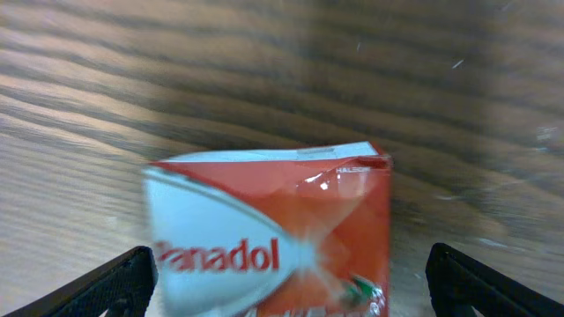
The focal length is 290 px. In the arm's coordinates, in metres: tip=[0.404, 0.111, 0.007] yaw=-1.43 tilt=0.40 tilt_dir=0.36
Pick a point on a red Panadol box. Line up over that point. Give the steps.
Red Panadol box: pixel (282, 238)
Where the gripper would land: (281, 260)
Gap right in the picture ≈ 0.001 m
Gap up in the picture ≈ 0.014 m
Picture right, in the arm's axes = (cos(yaw), sin(yaw)) = (cos(-1.43), sin(-1.43)) = (0.140, -0.990)
Picture up, in the arm's axes = (-sin(yaw), cos(yaw)) = (0.990, 0.140)
Move = gap right × picture right + gap up × picture up = 0.001 × (0.140, -0.990) + 0.014 × (0.990, 0.140) = (0.014, 0.001) m
Goal = tip + move = (0.404, 0.111) + (0.014, 0.001) = (0.418, 0.112) m
Length of the move = √(0.014² + 0.001²) = 0.014 m
Lined up already (within 0.02 m)? 0.014 < 0.02, so yes
